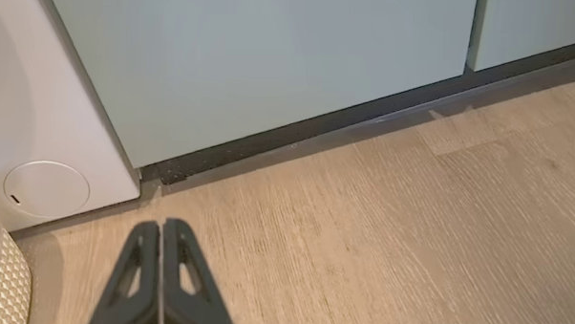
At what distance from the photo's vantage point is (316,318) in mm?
505

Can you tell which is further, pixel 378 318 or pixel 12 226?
pixel 12 226

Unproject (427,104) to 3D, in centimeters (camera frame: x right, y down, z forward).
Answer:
(18.2, -7.7, 70.5)

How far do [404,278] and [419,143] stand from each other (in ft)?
0.659

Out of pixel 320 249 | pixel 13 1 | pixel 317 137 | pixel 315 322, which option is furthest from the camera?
pixel 317 137

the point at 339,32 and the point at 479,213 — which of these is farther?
the point at 479,213

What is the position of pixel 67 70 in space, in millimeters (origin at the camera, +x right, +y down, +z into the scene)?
(-220, -95, 442)

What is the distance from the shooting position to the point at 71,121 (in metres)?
0.486

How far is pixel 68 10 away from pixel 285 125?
0.942 ft

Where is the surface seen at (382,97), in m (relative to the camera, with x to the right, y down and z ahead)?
(0.108, -0.076, 0.607)

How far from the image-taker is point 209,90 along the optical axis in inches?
20.34

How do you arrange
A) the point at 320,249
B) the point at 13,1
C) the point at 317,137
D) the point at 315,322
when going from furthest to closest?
the point at 317,137 → the point at 320,249 → the point at 315,322 → the point at 13,1

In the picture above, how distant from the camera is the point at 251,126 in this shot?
57.3cm

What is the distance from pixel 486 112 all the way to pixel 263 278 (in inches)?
14.60

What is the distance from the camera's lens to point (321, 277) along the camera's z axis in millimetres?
539

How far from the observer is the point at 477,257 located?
544 mm

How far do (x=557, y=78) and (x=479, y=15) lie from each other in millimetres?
213

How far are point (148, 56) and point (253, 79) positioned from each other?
0.393 ft

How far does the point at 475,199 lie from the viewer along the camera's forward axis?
59.7 cm

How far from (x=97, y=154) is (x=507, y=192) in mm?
469

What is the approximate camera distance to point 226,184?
640 millimetres

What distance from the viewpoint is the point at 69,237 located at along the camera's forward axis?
0.600 metres

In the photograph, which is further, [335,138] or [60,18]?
[335,138]
